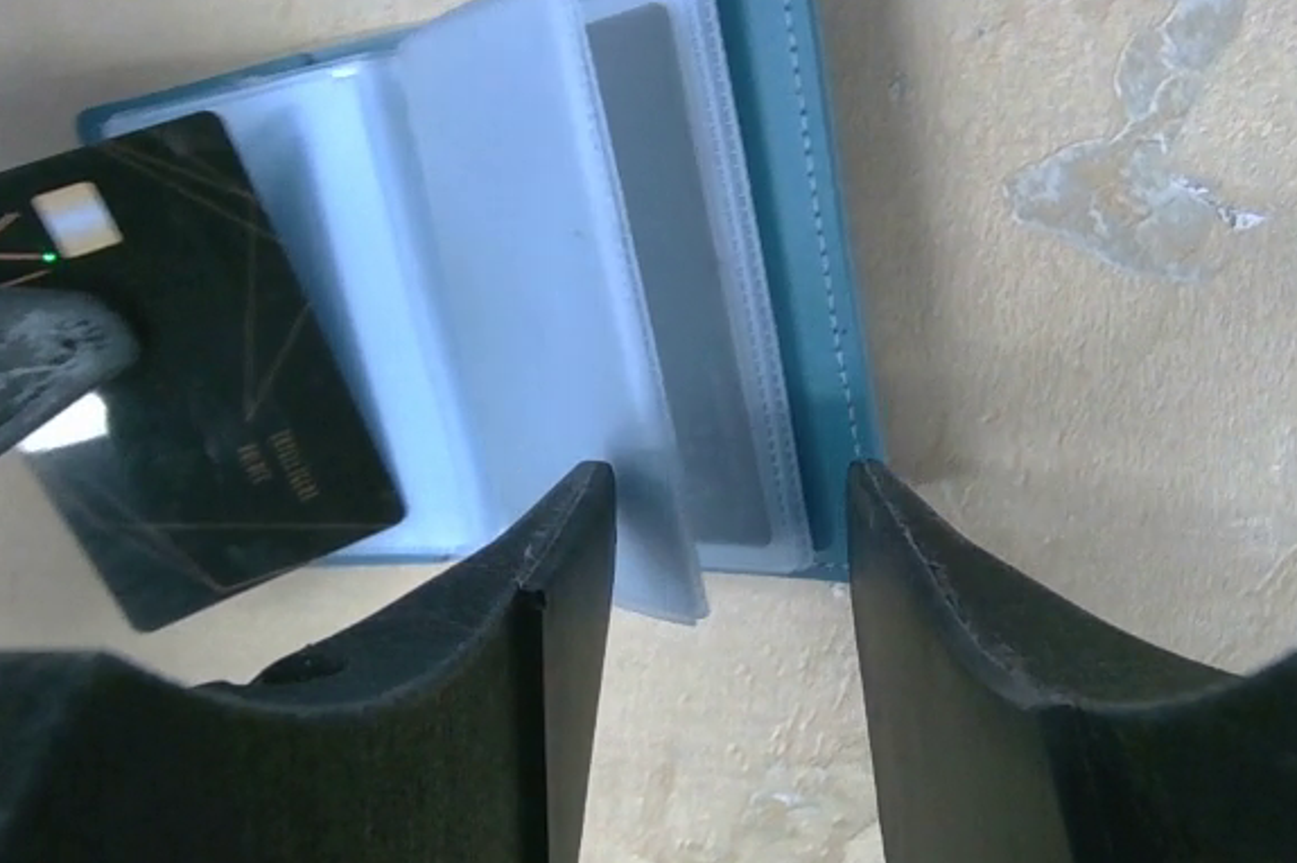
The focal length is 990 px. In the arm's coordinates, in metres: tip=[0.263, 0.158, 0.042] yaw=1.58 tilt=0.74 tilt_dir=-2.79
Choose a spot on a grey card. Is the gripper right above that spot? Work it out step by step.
Grey card: pixel (679, 274)
Where the gripper would land: (736, 473)
Offset right in the picture ≈ -0.008 m
Offset up in the picture ≈ 0.031 m
Picture right, in the arm's axes = (cos(yaw), sin(yaw)) = (cos(1.58), sin(1.58)) = (-0.009, 1.000)
Picture up, in the arm's axes = (-sin(yaw), cos(yaw)) = (-1.000, -0.009)
Move = offset right × picture right + offset up × picture up = -0.008 × (-0.009, 1.000) + 0.031 × (-1.000, -0.009) = (-0.031, -0.008) m
Goal = tip + move = (0.263, 0.158) + (-0.031, -0.008) = (0.232, 0.150) m
Distance to move = √((-0.031)² + (-0.008)²) = 0.032 m
Lined up (within 0.02 m)? 0.032 ≥ 0.02, so no
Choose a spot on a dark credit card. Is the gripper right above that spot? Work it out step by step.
Dark credit card: pixel (195, 389)
Where the gripper would land: (736, 473)
Offset right in the picture ≈ -0.103 m
Offset up in the picture ≈ 0.008 m
Picture right, in the arm's axes = (cos(yaw), sin(yaw)) = (cos(1.58), sin(1.58)) = (-0.009, 1.000)
Picture up, in the arm's axes = (-sin(yaw), cos(yaw)) = (-1.000, -0.009)
Move = offset right × picture right + offset up × picture up = -0.103 × (-0.009, 1.000) + 0.008 × (-1.000, -0.009) = (-0.007, -0.103) m
Goal = tip + move = (0.263, 0.158) + (-0.007, -0.103) = (0.256, 0.055) m
Distance to move = √((-0.007)² + (-0.103)²) = 0.103 m
Lined up (within 0.02 m)? 0.103 ≥ 0.02, so no
